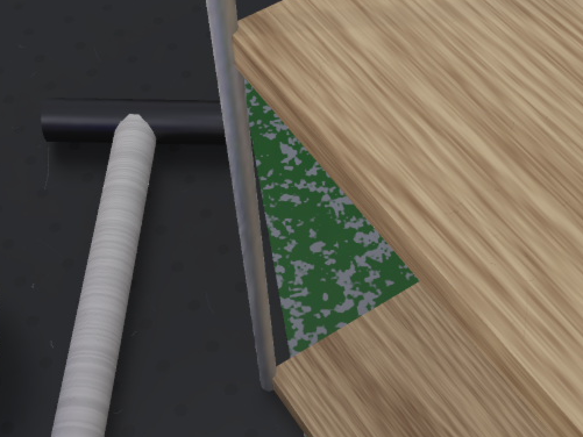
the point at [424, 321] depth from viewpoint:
493 mm
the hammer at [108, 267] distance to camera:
506 mm
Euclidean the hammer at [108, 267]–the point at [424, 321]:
166 mm
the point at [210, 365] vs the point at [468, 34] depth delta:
212 mm
